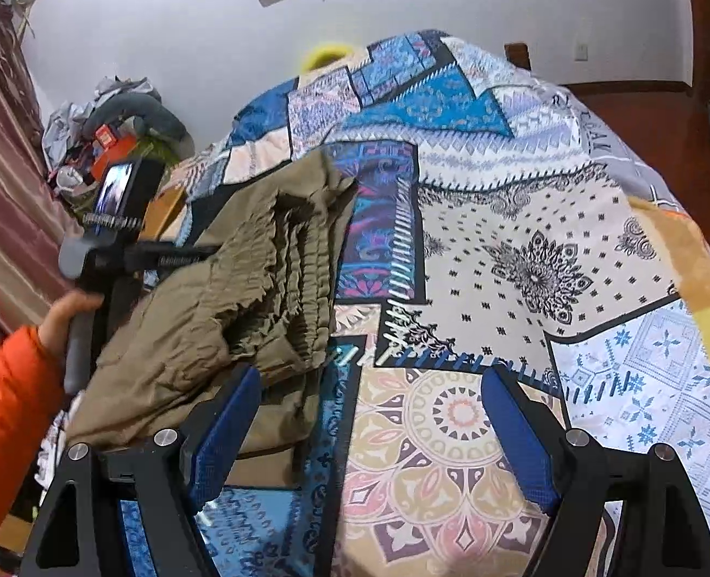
Query: Tell me how far into the scene the point at <425, 195> sits, measured from the camera. Round it.
Result: 35 centimeters.
Query: For this image, is the point at <409, 195> less than 20 centimeters away from the camera? True or false?
Result: False.
Query: Which one is more distant from the lens: the point at <488, 137> or the point at <611, 338>?
Result: The point at <488, 137>.
Query: Could you check if the point at <460, 272> is closer to the camera than 20 centimeters? True or false?
Result: False.
